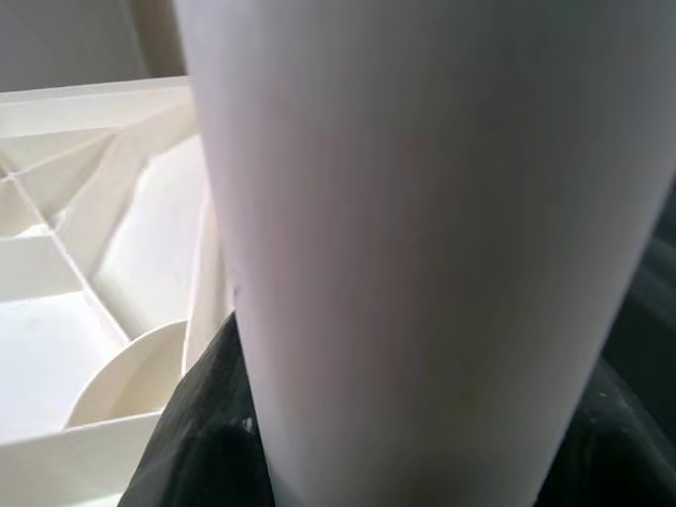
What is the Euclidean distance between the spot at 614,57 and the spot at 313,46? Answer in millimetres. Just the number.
28
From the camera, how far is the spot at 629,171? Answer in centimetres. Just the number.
4.9
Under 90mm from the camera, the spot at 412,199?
yes
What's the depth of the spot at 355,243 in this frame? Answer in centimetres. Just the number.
4.6
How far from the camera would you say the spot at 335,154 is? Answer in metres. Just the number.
0.042
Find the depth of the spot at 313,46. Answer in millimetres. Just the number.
38
